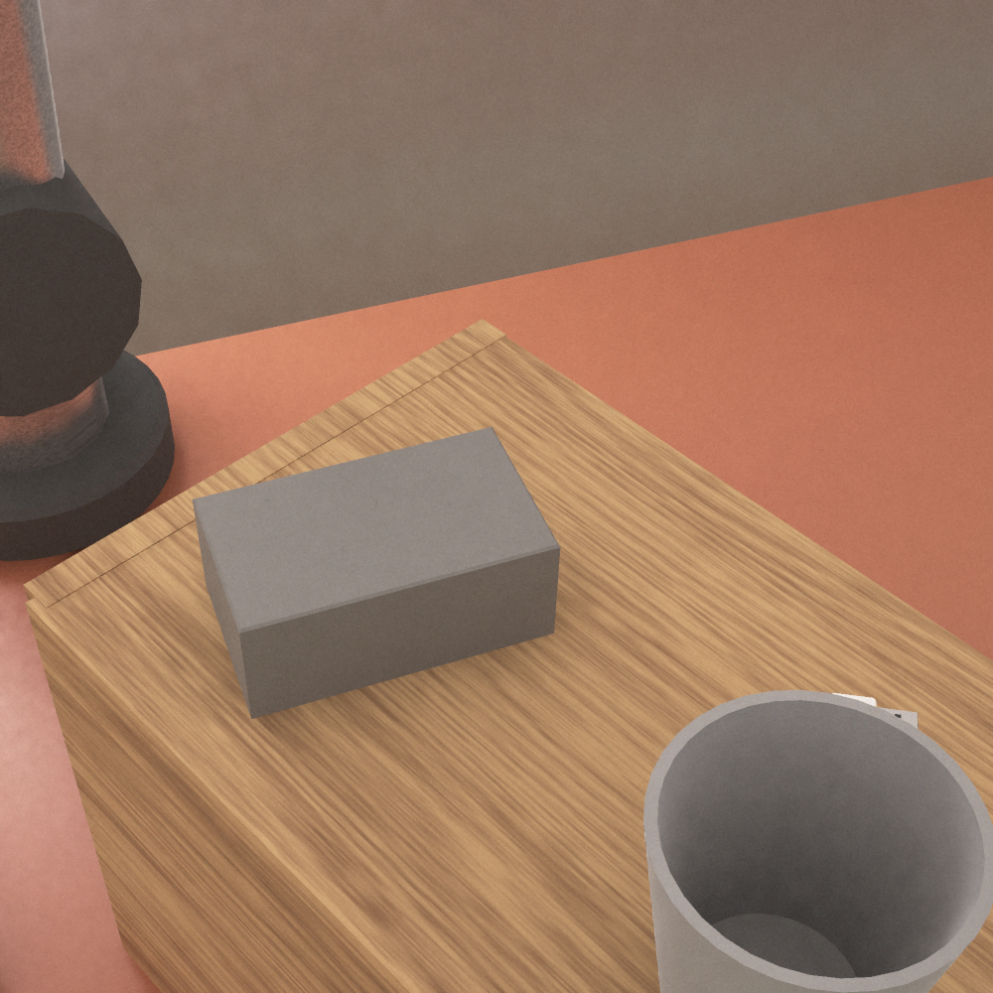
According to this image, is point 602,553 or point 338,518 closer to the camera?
point 338,518

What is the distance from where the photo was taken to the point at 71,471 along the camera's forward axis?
771 millimetres

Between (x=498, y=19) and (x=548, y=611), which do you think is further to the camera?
(x=498, y=19)

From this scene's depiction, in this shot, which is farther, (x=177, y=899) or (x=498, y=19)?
(x=498, y=19)

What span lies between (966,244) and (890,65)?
0.656 ft

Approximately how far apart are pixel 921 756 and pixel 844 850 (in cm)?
4.2

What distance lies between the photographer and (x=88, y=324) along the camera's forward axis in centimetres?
71.0

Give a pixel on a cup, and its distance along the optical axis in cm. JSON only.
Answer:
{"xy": [812, 851], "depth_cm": 38.9}

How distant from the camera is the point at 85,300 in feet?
2.300

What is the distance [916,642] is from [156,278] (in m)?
0.668

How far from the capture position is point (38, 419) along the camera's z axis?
0.752m

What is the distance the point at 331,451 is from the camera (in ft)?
1.746

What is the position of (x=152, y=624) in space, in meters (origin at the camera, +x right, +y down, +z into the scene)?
(-0.104, 0.039, 0.476)

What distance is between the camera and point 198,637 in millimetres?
473

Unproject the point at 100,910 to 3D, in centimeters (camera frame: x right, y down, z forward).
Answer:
(-16.1, 16.9, 63.9)

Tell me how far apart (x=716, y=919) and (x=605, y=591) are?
12.0 centimetres

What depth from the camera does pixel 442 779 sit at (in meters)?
0.438

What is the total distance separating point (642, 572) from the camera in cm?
49.5
